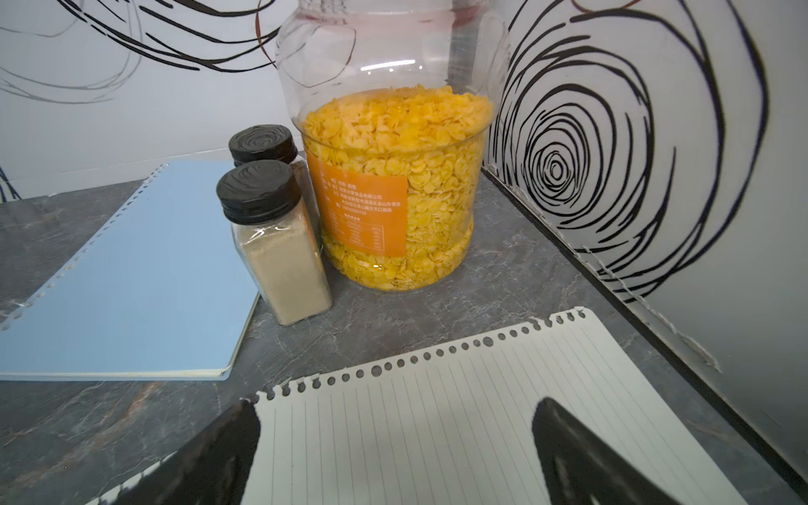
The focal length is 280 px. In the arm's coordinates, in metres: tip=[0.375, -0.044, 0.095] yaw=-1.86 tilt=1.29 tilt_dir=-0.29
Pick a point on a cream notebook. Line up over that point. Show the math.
Cream notebook: at (408, 428)
Where the gripper would land: (396, 476)
Gap right in the picture: about 0.006 m
Gap up in the picture: about 0.022 m
Picture right, in the arm's axes = (cos(yaw), sin(yaw)) = (cos(-1.86), sin(-1.86)) = (-0.285, -0.958)
Picture up, in the arm's axes = (-sin(yaw), cos(yaw)) = (0.958, -0.285)
Move = gap right * picture right + gap up * picture up = 0.006 * (-0.285, -0.958) + 0.022 * (0.958, -0.285) = (0.019, -0.012) m
Goal = tip + move = (0.375, -0.044) + (0.019, -0.012) = (0.394, -0.056) m
Length of the move = sqrt(0.019^2 + (-0.012)^2) = 0.022 m
Already lined up (within 0.02 m)? 0.022 >= 0.02, so no
